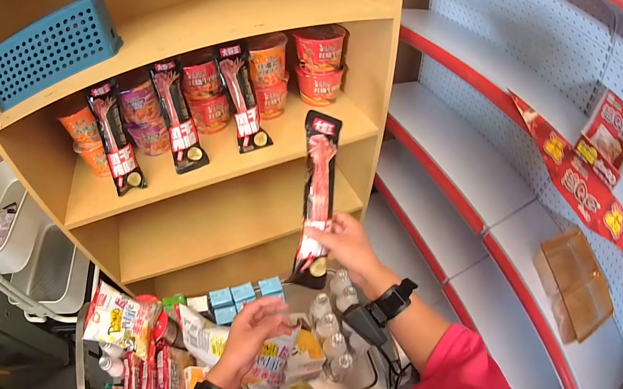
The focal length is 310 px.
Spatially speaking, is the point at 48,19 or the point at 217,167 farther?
the point at 217,167

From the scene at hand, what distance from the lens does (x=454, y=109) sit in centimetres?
107.8

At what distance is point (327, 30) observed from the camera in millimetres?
713

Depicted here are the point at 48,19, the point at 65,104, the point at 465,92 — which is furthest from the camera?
the point at 465,92

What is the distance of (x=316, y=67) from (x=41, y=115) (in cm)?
73.9

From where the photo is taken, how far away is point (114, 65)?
0.39m

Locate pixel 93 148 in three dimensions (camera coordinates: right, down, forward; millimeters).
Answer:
(-506, -105, 572)

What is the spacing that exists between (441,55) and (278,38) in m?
0.41

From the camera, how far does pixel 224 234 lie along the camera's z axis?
3.008 feet

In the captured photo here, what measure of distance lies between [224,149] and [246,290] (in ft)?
1.12

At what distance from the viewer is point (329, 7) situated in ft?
1.84

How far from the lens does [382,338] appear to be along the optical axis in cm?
37.4

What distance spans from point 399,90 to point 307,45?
2.422 feet

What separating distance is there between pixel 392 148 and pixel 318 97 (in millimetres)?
540

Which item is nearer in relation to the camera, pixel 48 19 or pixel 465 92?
pixel 48 19

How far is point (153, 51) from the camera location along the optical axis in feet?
1.32

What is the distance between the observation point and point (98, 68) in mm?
381

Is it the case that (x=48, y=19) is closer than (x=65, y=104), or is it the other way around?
(x=48, y=19)

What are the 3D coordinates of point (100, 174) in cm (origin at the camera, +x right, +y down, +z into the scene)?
(-53.6, -4.9, 64.0)

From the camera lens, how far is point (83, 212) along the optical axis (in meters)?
0.60

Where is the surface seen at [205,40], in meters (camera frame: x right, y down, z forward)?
(-0.164, -0.248, 0.420)

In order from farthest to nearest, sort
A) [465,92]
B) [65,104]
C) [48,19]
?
[465,92] > [65,104] > [48,19]

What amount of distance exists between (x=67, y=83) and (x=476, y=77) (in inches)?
31.82
